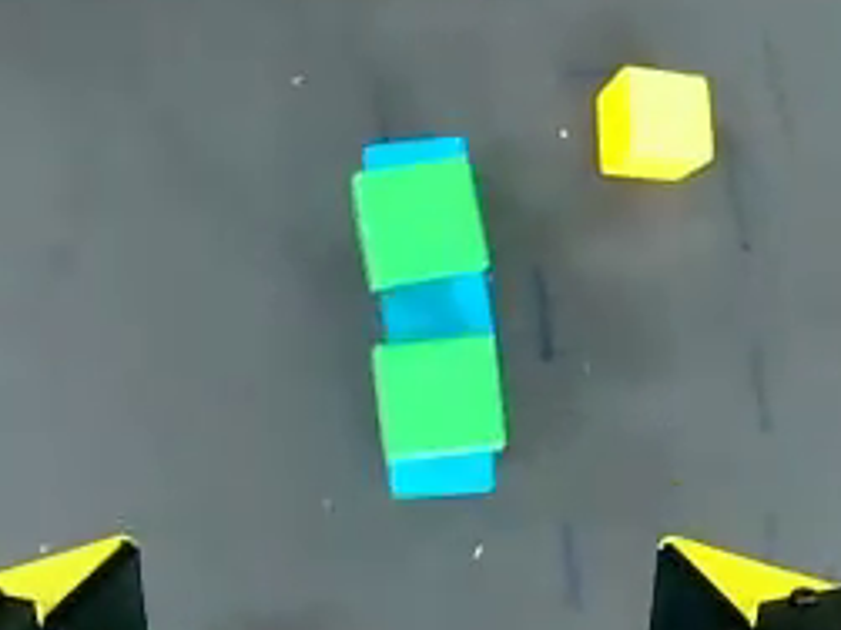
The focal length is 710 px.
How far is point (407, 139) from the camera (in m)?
0.239
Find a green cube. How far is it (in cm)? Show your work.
Position in the image: (420, 226)
Endpoints: (361, 233), (476, 211)
Apparent size = √((476 - 361)² + (233 - 211)²) = 117 px
Actual size ≈ 2.9 cm
Distance = focal length × actual size / apparent size = 710 × 2.9 / 117 = 17.6 cm
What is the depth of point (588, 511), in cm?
23.7
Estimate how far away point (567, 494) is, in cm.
23.6
